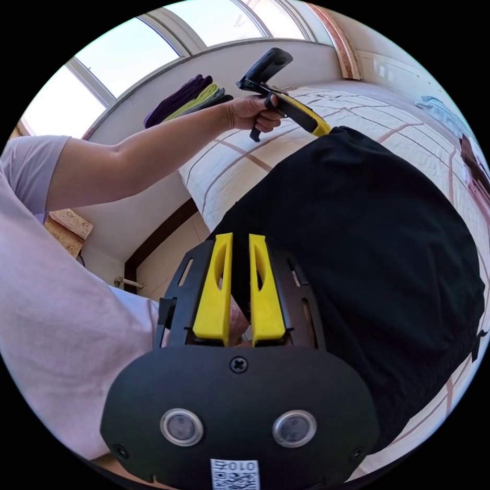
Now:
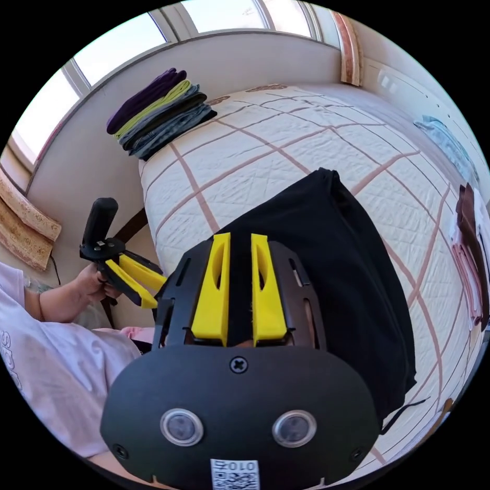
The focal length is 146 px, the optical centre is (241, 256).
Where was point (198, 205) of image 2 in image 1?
[250, 160]
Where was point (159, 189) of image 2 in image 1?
[204, 164]
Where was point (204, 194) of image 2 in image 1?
[253, 154]
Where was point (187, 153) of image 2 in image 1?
[227, 137]
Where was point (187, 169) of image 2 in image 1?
[231, 145]
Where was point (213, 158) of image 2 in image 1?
hidden
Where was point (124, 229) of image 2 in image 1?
[156, 232]
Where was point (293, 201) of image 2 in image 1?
[333, 140]
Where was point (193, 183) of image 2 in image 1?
[240, 150]
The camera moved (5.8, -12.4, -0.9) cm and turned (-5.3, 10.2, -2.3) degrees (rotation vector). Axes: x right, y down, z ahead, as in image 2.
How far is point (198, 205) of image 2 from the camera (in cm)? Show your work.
In image 1: (250, 160)
Lens distortion: too large to triangulate
Depth by eye ≈ 25.1 cm
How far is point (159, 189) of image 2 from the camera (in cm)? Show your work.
In image 1: (204, 164)
Lens distortion: too large to triangulate
Depth by eye ≈ 32.3 cm
